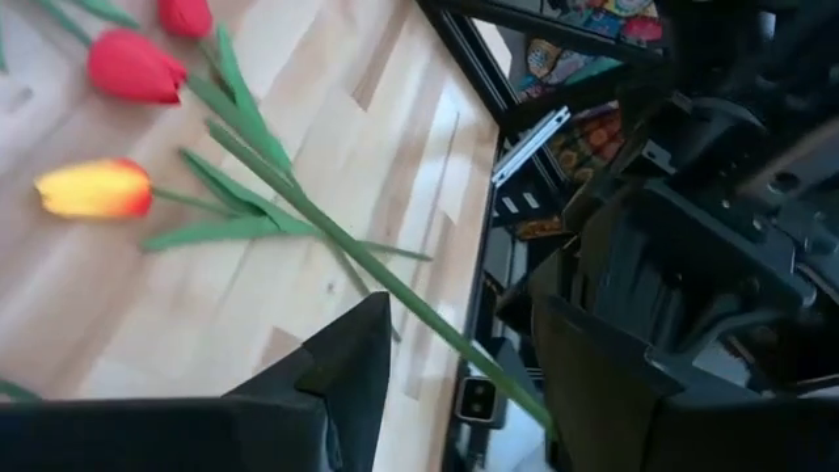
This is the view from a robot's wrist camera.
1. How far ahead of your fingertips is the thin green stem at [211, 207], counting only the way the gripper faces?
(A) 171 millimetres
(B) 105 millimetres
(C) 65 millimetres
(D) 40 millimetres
(A)
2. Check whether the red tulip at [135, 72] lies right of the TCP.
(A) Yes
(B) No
(B)
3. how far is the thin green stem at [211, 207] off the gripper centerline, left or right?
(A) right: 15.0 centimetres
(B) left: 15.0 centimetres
(B)
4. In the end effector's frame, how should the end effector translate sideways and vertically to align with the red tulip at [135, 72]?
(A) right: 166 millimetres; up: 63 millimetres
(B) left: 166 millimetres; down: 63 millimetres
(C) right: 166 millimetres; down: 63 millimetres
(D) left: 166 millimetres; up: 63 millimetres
(D)
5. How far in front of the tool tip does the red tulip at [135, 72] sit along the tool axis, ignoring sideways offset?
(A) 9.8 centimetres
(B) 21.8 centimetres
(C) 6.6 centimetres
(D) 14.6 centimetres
(D)
